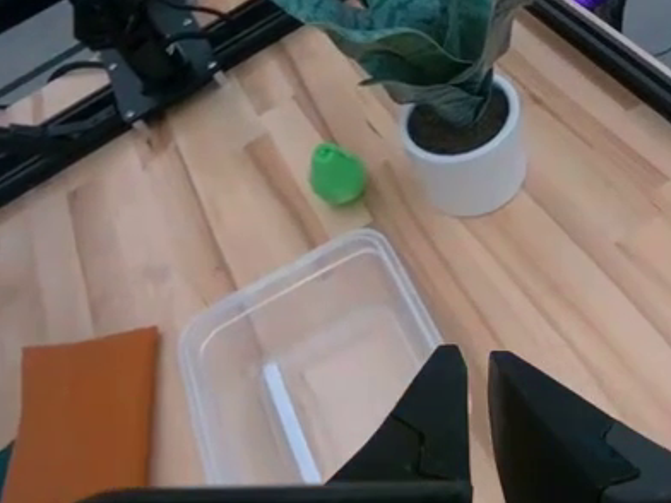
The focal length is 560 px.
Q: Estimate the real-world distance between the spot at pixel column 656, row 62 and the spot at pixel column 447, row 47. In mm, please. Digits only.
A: 249
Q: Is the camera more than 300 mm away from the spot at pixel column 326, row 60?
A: yes
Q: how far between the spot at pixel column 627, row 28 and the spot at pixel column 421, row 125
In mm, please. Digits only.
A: 1455
